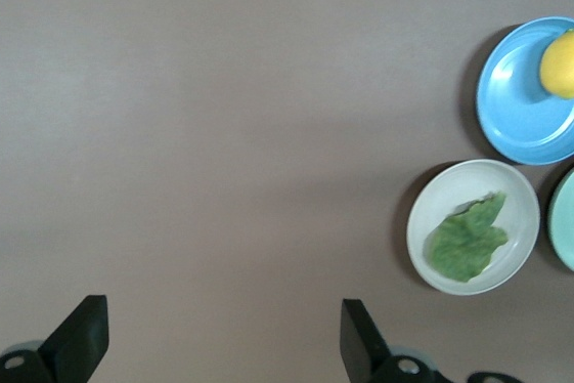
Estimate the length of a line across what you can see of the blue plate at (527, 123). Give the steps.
Actual size ≈ 18.8 cm
Edge pixels: (525, 24), (525, 163)
Apparent size = 163 - 24 = 139 px
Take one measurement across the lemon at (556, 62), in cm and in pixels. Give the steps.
Actual size ≈ 7.2 cm
Edge pixels: (556, 39), (556, 94)
Apparent size = 94 - 39 = 55 px
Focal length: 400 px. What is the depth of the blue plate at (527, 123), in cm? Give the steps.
Depth = focal length * actual size / apparent size = 400 * 18.8 / 139 = 54.1 cm
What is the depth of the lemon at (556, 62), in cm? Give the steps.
Depth = focal length * actual size / apparent size = 400 * 7.2 / 55 = 52.4 cm
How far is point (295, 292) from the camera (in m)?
0.571
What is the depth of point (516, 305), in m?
0.612
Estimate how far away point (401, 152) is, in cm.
55.5
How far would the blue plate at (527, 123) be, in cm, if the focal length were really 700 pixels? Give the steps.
Depth = focal length * actual size / apparent size = 700 * 18.8 / 139 = 94.7 cm
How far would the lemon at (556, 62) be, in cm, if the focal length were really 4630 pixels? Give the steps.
Depth = focal length * actual size / apparent size = 4630 * 7.2 / 55 = 606.1 cm
